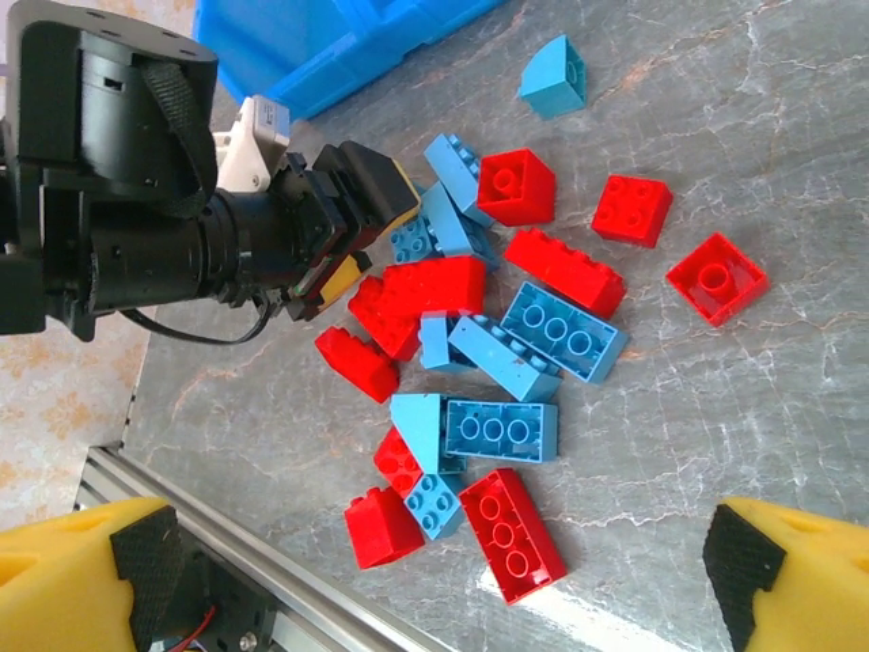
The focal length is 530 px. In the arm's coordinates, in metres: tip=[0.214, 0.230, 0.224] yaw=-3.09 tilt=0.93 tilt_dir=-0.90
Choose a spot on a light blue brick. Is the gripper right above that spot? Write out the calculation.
Light blue brick: pixel (568, 336)
Going straight down, the gripper lands at: (711, 483)
Gap right in the picture ≈ -0.058 m
Gap up in the picture ≈ 0.077 m
Picture right, in the arm's axes = (cos(yaw), sin(yaw)) = (cos(-3.09), sin(-3.09)) = (-0.999, -0.052)
Picture up, in the arm's axes = (-sin(yaw), cos(yaw)) = (0.052, -0.999)
Move = gap right × picture right + gap up × picture up = -0.058 × (-0.999, -0.052) + 0.077 × (0.052, -0.999) = (0.062, -0.074) m
Goal = tip + move = (0.214, 0.230) + (0.062, -0.074) = (0.276, 0.156) m
Length of the move = √(0.062² + (-0.074)²) = 0.097 m
Lined up (within 0.02 m)? 0.097 ≥ 0.02, so no
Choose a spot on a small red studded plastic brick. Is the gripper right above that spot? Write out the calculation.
Small red studded plastic brick: pixel (634, 204)
Going straight down, the gripper lands at: (711, 483)
Gap right in the picture ≈ -0.016 m
Gap up in the picture ≈ 0.143 m
Picture right, in the arm's axes = (cos(yaw), sin(yaw)) = (cos(-3.09), sin(-3.09)) = (-0.999, -0.052)
Picture up, in the arm's axes = (-sin(yaw), cos(yaw)) = (0.052, -0.999)
Move = gap right × picture right + gap up × picture up = -0.016 × (-0.999, -0.052) + 0.143 × (0.052, -0.999) = (0.023, -0.142) m
Goal = tip + move = (0.214, 0.230) + (0.023, -0.142) = (0.237, 0.088) m
Length of the move = √(0.023² + (-0.142)²) = 0.144 m
Lined up (within 0.02 m)? 0.144 ≥ 0.02, so no
